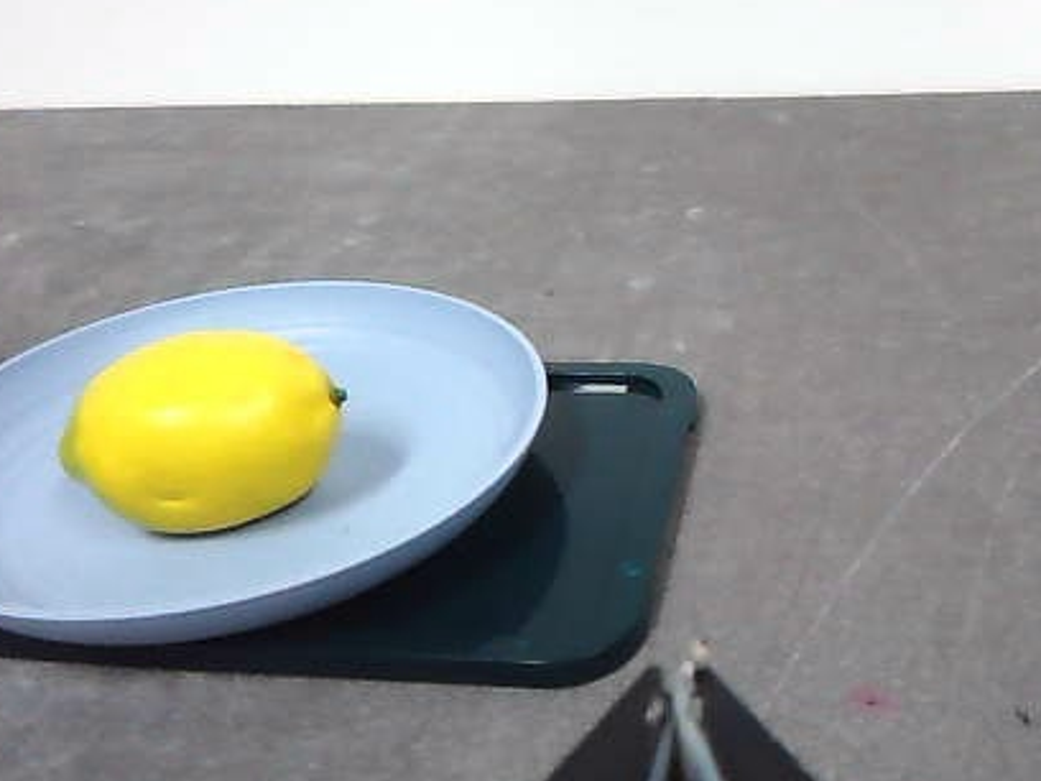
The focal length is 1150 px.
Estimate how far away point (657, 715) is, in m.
0.114
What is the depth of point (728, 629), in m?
0.320
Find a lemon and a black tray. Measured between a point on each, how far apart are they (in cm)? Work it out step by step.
Lemon: pixel (205, 432), depth: about 32.1 cm
Black tray: pixel (539, 598), depth: about 32.6 cm
Difference in the image plane: about 10.3 cm
Depth difference = 32.6 - 32.1 = 0.5 cm
Total distance = sqrt(difference in the image plane^2 + depth difference^2) = sqrt(10.3^2 + 0.5^2) = 10.3 cm
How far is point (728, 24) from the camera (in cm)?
72.0
